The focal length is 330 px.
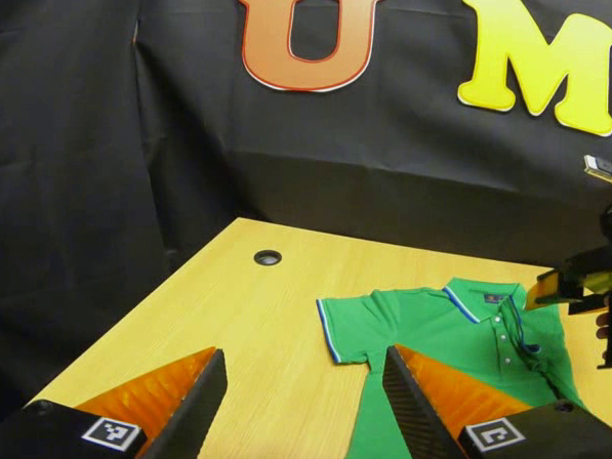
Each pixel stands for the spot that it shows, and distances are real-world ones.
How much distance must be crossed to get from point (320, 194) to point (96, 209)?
491mm

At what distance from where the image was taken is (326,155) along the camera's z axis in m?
0.612

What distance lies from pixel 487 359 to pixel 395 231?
0.362 meters

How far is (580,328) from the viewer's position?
39.6cm

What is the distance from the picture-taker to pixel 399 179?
1.940 ft

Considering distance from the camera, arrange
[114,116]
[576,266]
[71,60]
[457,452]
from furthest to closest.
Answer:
1. [114,116]
2. [71,60]
3. [576,266]
4. [457,452]

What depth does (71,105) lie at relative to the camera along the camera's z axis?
48.7 centimetres

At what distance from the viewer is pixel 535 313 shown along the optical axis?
1.428 ft

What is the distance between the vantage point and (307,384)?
33.1cm

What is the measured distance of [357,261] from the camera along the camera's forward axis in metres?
0.606

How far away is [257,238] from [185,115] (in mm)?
343

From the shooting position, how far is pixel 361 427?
10.81 inches

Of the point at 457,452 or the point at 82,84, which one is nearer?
the point at 457,452

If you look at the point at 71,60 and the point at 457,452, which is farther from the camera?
the point at 71,60

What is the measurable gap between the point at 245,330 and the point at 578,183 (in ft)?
2.222

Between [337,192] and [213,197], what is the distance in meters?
0.295

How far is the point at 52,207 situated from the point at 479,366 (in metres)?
0.806

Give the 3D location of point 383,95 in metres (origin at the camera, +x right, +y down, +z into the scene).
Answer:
(0.141, -0.275, 0.537)

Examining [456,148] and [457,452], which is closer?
[457,452]

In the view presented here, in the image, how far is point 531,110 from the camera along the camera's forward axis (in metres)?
0.454

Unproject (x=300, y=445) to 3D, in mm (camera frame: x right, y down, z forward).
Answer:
(-6, 237, 252)

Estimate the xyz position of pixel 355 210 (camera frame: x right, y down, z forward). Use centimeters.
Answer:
(10.0, -4.4, 65.9)

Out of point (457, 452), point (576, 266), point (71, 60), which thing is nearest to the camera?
point (457, 452)
